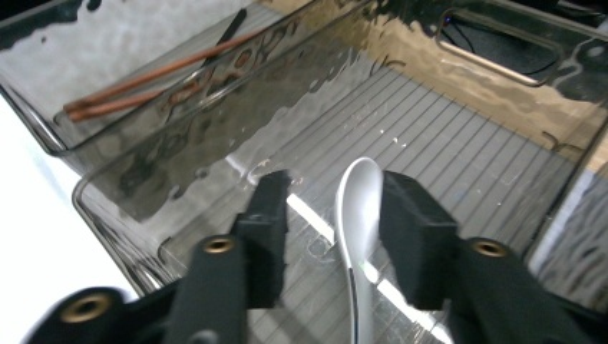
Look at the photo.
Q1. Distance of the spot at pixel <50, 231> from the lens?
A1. Around 21.0 centimetres.

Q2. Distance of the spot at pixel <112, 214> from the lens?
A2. Around 15.4 centimetres.

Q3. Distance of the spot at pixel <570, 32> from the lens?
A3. Around 18.5 centimetres.

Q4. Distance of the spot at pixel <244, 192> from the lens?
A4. Around 21.6 centimetres.

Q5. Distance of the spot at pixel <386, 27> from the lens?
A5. Around 25.3 centimetres.

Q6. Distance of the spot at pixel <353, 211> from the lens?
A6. Around 18.1 centimetres.

